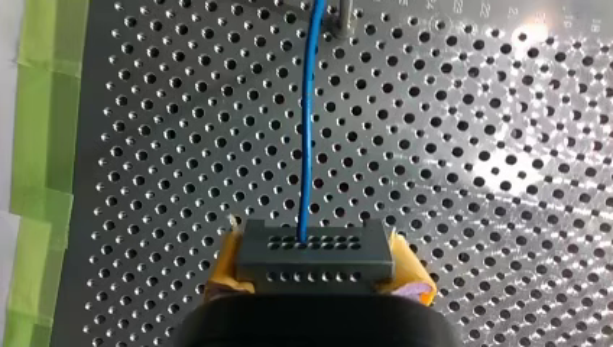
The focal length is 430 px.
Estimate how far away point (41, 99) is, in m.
0.342
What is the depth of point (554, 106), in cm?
32.4
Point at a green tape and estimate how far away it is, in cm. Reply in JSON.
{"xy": [54, 18], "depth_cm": 33.5}
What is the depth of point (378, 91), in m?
0.328
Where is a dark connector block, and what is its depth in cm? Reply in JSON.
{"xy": [337, 263], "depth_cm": 10.9}
